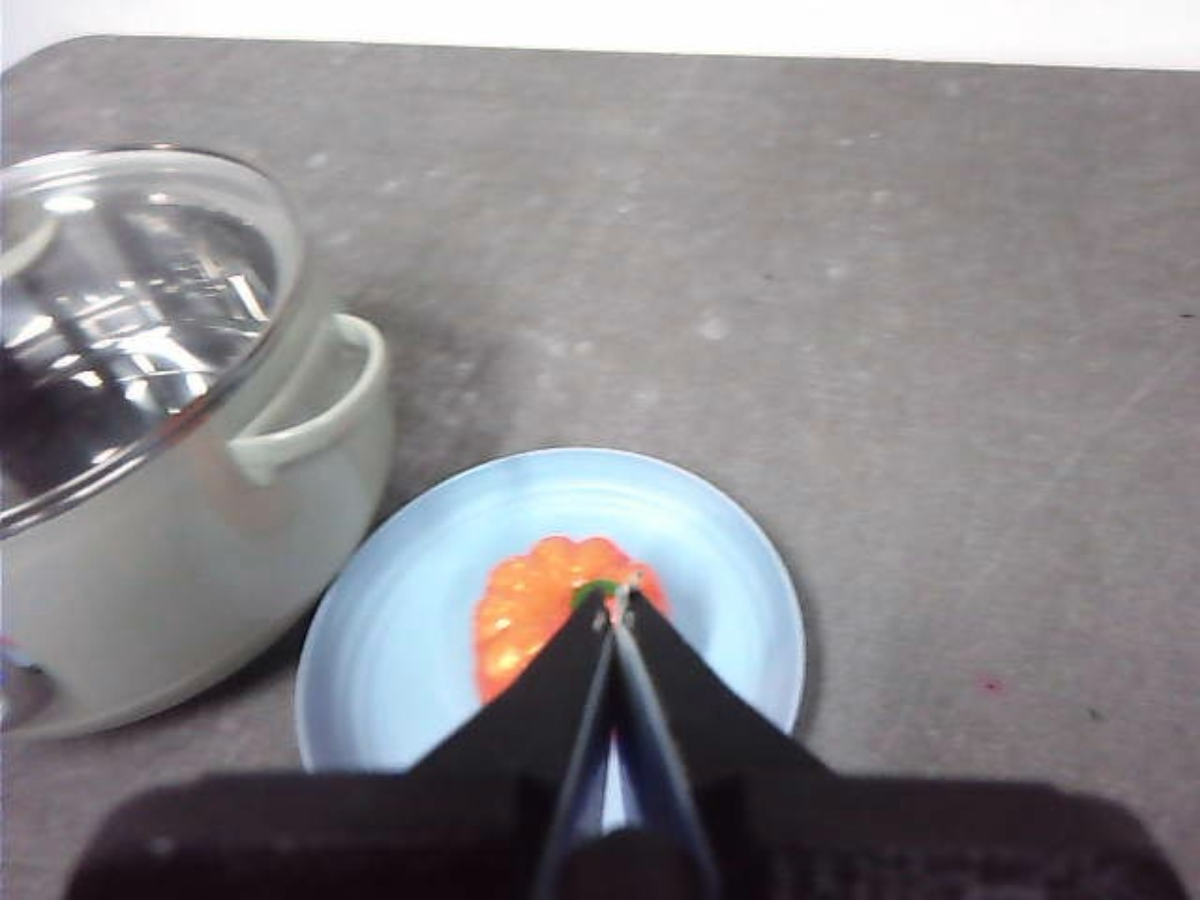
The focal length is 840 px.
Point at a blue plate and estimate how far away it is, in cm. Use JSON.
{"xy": [413, 647], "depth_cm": 36.7}
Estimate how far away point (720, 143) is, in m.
0.618
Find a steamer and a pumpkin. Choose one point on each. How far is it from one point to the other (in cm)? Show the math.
Steamer: at (169, 469), depth ≈ 27.9 cm
Pumpkin: at (535, 619), depth ≈ 30.7 cm
Difference in the image plane ≈ 13.0 cm
Depth difference = 30.7 - 27.9 = 2.8 cm
Straight-line distance = √(difference in the image plane² + depth difference²) = √(13.0² + 2.8²) = 13.3 cm
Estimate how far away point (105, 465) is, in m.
0.268
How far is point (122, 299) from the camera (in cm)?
42.5
